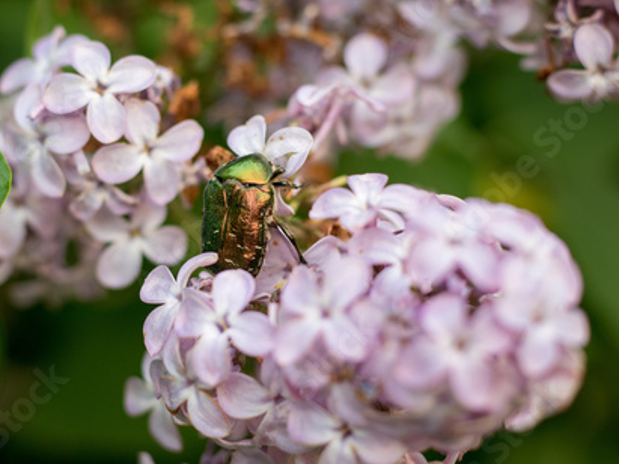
the lilac petal at (8, 231) range from camera: 19.7 cm
the metallic green beetle shell at (238, 213)/the point at (556, 216) closer to camera: the metallic green beetle shell at (238, 213)
est. distance the metallic green beetle shell at (238, 213) to the point at (292, 36): 6.5 cm
the lilac petal at (8, 231) to the point at (553, 151) straight line: 11.3 cm
camera range to the point at (553, 151): 24.9 cm
camera-to-point at (292, 36) distance: 22.4 cm
